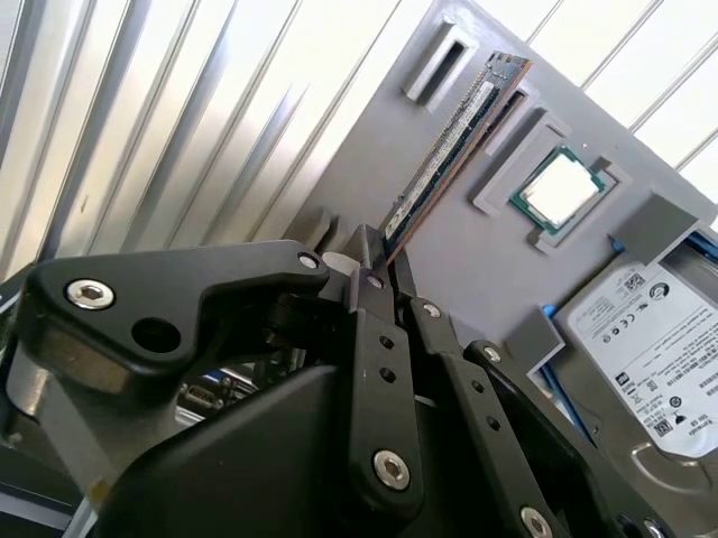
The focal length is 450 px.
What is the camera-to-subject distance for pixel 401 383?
0.270ft

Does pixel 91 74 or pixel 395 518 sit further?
pixel 91 74

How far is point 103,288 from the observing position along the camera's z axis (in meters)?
0.068

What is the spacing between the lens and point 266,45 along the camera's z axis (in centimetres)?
21.3

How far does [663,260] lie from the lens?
23.4 cm

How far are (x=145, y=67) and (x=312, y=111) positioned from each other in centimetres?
8.4

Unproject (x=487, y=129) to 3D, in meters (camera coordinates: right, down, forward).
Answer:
(0.035, -0.038, 0.120)

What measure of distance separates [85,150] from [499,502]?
0.852 ft

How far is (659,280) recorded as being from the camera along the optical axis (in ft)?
0.757

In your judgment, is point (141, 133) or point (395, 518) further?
point (141, 133)

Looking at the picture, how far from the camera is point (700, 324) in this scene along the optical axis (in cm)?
20.4

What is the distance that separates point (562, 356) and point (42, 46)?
12.65 inches

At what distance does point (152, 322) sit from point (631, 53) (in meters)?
0.253

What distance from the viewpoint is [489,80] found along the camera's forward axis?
0.420 feet

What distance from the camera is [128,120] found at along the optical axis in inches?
9.04

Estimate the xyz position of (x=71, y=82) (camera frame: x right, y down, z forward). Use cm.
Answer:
(-14.4, -9.3, 22.0)

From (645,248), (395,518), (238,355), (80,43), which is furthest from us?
(645,248)
